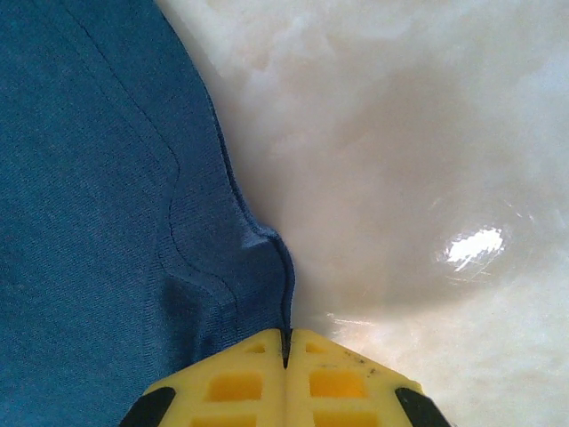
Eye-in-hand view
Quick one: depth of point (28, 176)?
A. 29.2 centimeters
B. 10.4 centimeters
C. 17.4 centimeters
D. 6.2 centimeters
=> B
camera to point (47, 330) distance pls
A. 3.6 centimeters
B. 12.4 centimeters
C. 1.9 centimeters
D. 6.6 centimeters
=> B
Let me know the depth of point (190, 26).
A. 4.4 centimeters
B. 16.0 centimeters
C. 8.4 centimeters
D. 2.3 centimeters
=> C
